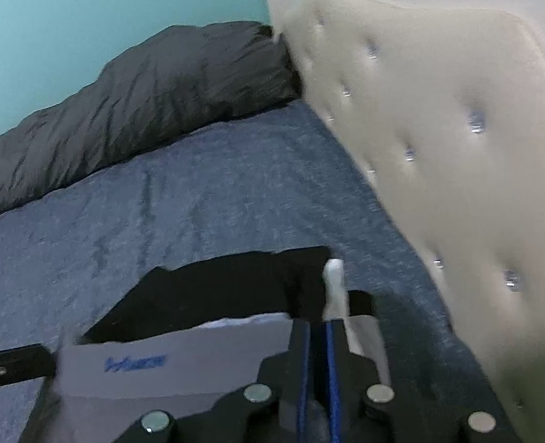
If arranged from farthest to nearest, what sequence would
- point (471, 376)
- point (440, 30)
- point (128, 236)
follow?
point (128, 236) → point (471, 376) → point (440, 30)

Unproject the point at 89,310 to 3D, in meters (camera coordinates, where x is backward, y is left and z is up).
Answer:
(-0.508, 0.326, -0.146)

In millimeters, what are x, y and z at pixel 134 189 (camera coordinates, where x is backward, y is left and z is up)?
(-715, 316, 75)

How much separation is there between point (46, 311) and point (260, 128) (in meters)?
0.595

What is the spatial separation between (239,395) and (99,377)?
100 millimetres

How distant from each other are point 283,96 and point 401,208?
0.445 metres

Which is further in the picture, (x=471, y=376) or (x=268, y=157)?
(x=268, y=157)

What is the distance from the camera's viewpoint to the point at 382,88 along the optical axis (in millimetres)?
364

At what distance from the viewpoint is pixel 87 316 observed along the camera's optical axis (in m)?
0.500

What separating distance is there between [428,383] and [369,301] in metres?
0.122

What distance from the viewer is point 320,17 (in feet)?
1.579

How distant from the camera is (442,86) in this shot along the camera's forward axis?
0.251 meters

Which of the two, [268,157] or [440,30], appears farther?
[268,157]

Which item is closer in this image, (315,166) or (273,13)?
(315,166)

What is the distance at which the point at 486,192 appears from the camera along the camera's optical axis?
23.3cm

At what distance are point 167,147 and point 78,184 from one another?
0.272 m

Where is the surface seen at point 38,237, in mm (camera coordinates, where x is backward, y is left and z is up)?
(-694, 602, -26)

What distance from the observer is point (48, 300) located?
544mm

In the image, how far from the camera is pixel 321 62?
1.834ft

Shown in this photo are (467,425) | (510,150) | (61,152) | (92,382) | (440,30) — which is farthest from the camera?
(61,152)

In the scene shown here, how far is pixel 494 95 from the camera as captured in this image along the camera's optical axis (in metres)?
0.191

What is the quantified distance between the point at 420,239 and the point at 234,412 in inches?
14.38

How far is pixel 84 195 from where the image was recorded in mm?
753
